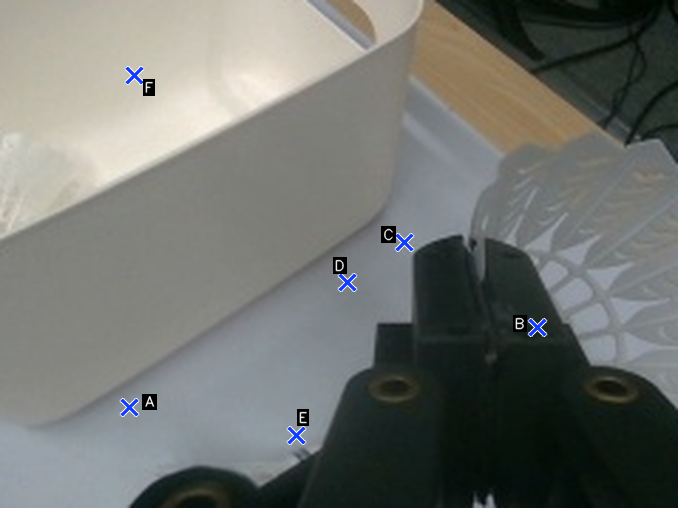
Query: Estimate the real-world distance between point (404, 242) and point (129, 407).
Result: 17.6 centimetres.
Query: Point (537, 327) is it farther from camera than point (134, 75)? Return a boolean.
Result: False
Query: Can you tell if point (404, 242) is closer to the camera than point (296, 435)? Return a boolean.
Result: False
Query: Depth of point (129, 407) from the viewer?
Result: 32.1 centimetres.
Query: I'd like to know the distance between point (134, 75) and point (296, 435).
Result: 24.6 centimetres.
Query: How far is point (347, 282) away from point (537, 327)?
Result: 28.0 centimetres.
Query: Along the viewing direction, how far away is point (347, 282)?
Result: 36.0 centimetres.
